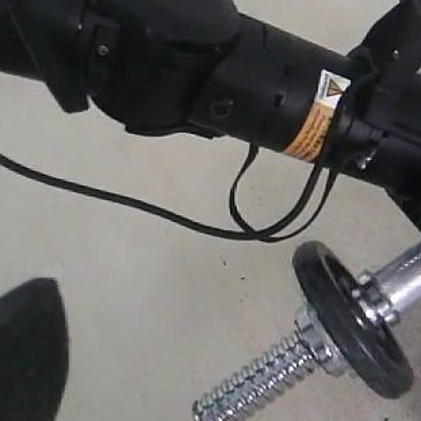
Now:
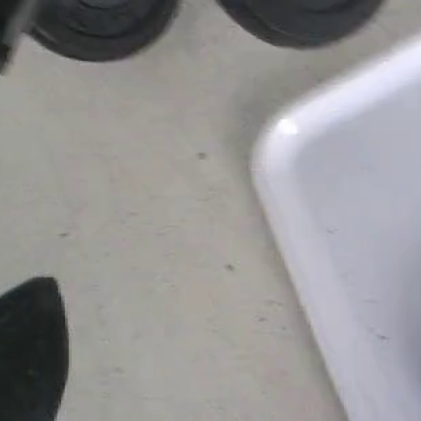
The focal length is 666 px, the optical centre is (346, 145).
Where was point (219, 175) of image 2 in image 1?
out of view
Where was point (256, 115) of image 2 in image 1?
out of view
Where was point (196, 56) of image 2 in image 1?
hidden
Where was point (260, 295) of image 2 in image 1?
out of view
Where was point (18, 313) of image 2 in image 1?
on the gripper
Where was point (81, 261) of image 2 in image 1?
out of view
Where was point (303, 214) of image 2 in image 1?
out of view
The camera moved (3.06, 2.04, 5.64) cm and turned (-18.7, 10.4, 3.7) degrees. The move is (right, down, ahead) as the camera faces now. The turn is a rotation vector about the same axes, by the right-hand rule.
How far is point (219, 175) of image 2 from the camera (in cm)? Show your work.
In image 1: out of view, so can't triangulate
Depth by eye ≈ 33.8 cm
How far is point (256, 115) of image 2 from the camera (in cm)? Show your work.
In image 1: out of view, so can't triangulate
Depth by eye ≈ 34.4 cm
